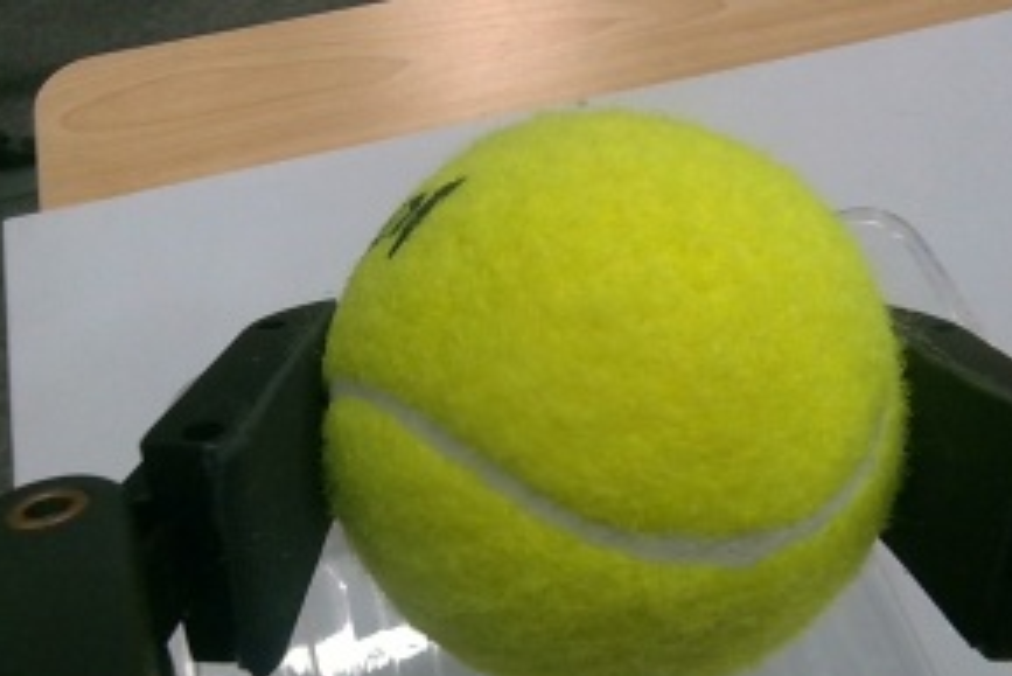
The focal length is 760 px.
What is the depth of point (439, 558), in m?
0.08
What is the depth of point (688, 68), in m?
0.32
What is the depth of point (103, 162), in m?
0.29
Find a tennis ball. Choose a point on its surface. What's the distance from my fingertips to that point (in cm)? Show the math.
Where the fingertips would meet: at (580, 387), depth ~ 10.8 cm
Tennis ball: at (614, 418), depth ~ 7.3 cm
Ahead = object depth - fingertip depth = 7.3 - 10.8 = -3.5 cm
Right of the fingertips ~ 0.2 cm
Down from the fingertips ~ 0.4 cm
Distance = sqrt(ahead**2 + right**2 + down**2) = sqrt((-3.5)**2 + 0.2**2 + 0.4**2) = 3.5 cm
